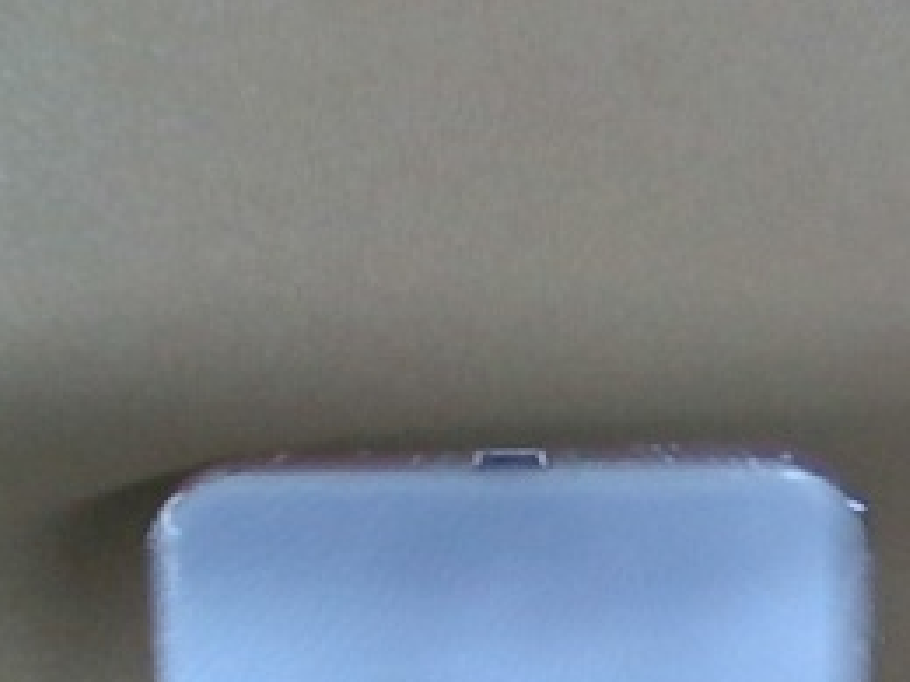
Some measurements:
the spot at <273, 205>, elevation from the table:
0.0 cm
